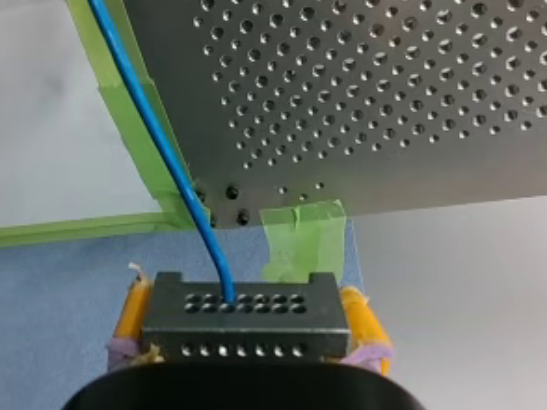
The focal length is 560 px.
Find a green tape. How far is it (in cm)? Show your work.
Pixel: (306, 228)
Edge pixels: (269, 243), (344, 241)
Size in pixels = √((344 - 269)² + (243 - 241)²) = 75 px
Real size ≈ 6.9 cm
Distance from the camera = focal length · real size / size in pixels = 560 · 6.9 / 75 = 51.5 cm
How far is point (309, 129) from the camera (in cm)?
41.5
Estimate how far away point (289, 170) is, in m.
0.445
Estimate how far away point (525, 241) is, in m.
0.656
